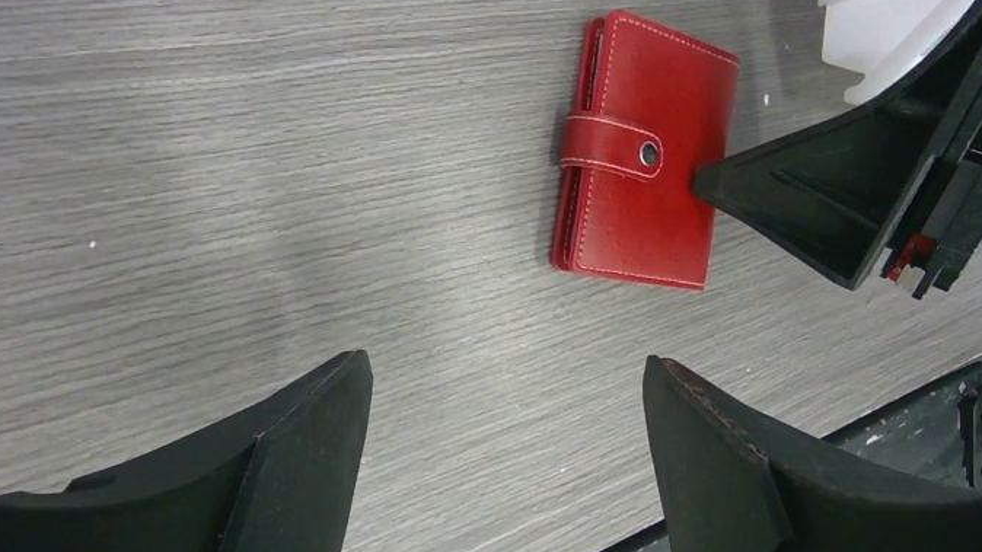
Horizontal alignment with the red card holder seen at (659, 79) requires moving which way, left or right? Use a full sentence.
Measured against the claw, the red card holder seen at (659, 79) lies right.
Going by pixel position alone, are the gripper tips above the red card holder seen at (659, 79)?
No.
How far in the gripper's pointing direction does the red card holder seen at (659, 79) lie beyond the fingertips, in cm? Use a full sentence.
For the fingertips to be even with the red card holder seen at (659, 79), the arm must advance 14.8 centimeters.
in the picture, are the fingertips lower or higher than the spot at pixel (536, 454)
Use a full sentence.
The fingertips are higher in the picture.
